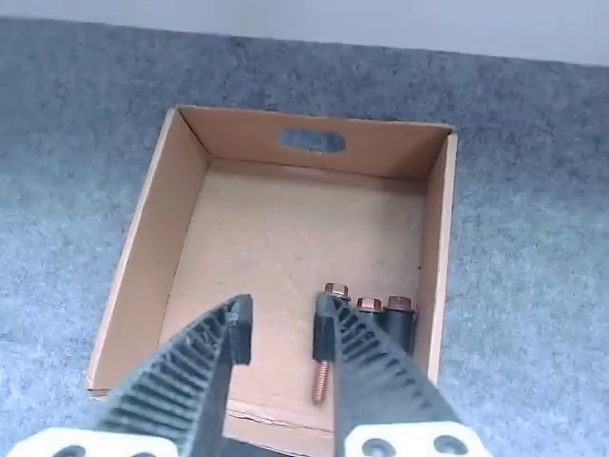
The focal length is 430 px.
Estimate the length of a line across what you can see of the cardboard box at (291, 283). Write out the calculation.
Physical size: about 19.0 cm
Opposite edges: (117, 270), (445, 295)
Size in pixels = sqrt((445 - 117)^2 + (295 - 270)^2) = 329 px
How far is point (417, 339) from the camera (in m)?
0.266
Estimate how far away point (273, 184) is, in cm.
34.0
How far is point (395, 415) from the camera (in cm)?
7.8
